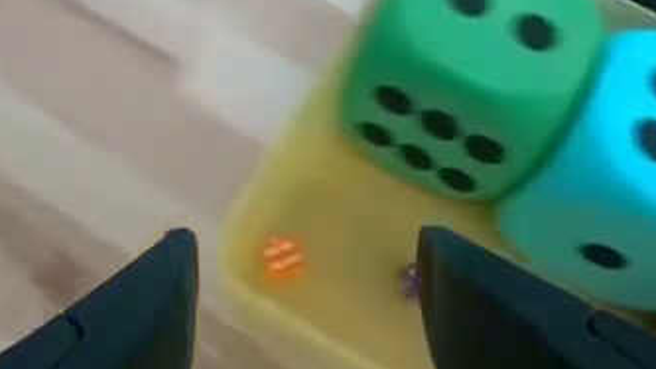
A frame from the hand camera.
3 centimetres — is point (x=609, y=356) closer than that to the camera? no
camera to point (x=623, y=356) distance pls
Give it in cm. 6.8 centimetres
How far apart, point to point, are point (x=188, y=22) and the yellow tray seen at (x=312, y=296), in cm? 14.6 centimetres
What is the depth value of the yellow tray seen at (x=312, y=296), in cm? 27.2 centimetres
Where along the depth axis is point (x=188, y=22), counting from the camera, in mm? 309 millimetres
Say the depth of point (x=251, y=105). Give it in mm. 299 millimetres
